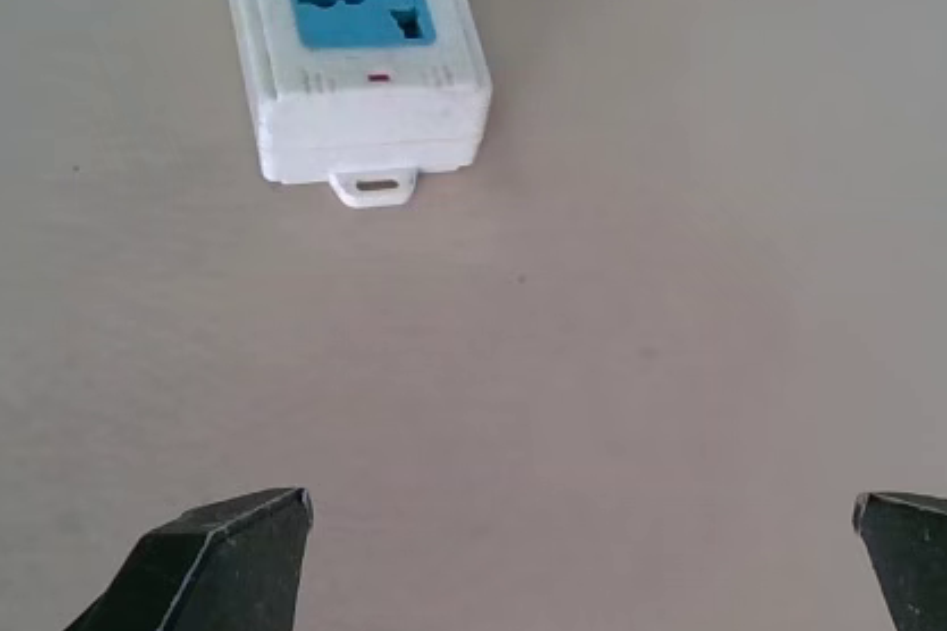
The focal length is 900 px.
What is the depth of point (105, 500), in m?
0.20
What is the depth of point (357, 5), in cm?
20.2
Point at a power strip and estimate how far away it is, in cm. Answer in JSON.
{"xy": [369, 82], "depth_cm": 19.3}
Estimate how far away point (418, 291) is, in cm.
23.1
